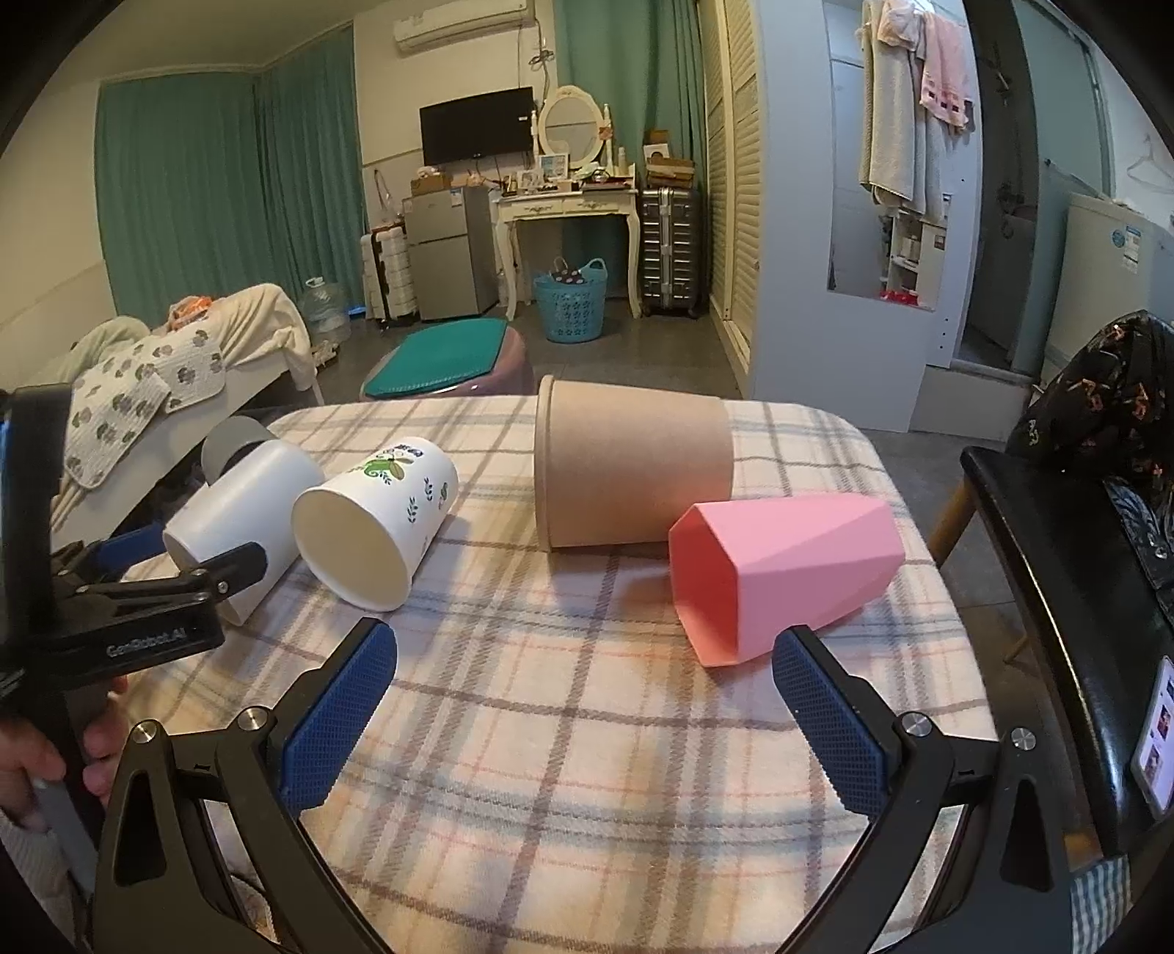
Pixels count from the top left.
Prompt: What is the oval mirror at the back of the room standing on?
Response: It is on the cream-coloured dressing table.

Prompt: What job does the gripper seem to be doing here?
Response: It seems to be getting ready to pick up or sort the cups lying on the table.

Prompt: Width of the brown cup at pixel <632, 470> please. I need it in millimetres. No need to be exact. Return JSON.
Response: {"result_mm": 88}

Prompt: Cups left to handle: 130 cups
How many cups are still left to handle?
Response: There are 130 cups left to handle.

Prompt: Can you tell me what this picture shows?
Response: It shows a lived-in room seen from behind a black gripper with blue pads, with several cups lying on their sides on a plaid-covered table and furniture in the background.

